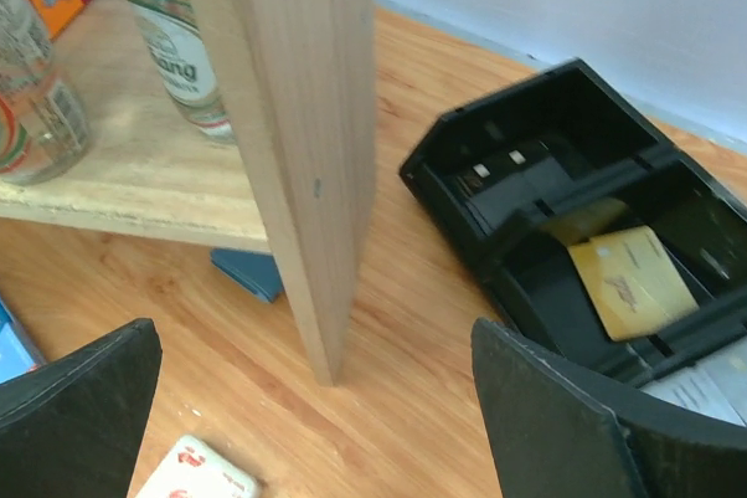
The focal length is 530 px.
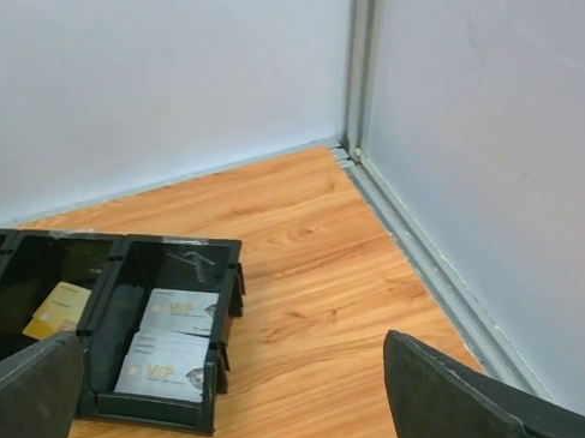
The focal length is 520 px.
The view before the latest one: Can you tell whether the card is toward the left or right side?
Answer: right
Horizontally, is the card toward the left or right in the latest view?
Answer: left
